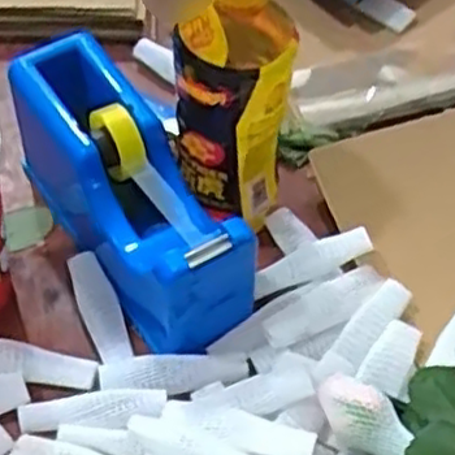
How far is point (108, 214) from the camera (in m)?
0.503
